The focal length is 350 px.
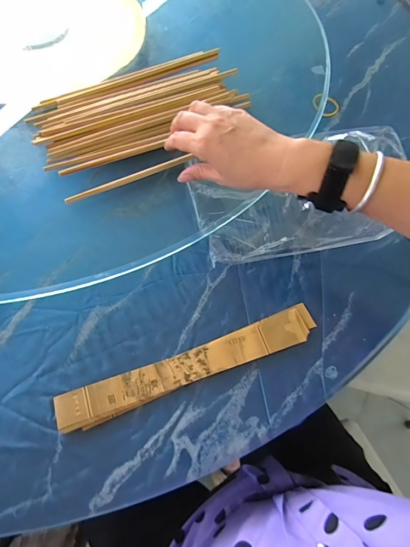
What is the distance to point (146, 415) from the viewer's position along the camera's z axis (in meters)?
0.346

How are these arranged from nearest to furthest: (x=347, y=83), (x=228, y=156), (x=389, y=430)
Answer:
(x=228, y=156) → (x=347, y=83) → (x=389, y=430)

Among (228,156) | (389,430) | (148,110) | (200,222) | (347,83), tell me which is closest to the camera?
(228,156)

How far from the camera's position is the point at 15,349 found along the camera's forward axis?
0.367m

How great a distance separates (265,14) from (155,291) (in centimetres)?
54.1

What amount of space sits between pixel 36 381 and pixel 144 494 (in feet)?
0.499

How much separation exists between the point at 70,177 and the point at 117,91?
0.158 meters

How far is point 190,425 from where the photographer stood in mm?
345

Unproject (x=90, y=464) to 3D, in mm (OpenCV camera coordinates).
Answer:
(-107, 178, 324)

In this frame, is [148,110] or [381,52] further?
[381,52]

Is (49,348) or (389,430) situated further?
(389,430)

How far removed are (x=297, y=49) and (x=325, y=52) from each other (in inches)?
1.79

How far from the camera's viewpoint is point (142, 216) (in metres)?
0.441

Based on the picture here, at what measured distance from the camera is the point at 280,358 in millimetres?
375

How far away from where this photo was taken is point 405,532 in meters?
0.219

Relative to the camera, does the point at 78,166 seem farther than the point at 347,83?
No

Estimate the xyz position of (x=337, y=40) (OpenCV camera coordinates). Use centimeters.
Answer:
(24.0, -42.2, 63.0)

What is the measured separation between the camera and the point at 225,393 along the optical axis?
35.9 cm

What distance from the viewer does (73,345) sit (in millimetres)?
372

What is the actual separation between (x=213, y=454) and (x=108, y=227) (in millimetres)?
280

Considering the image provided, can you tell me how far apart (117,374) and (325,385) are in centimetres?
21.9

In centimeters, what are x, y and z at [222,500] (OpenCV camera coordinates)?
(2.3, 29.0, 44.4)

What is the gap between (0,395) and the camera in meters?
0.344
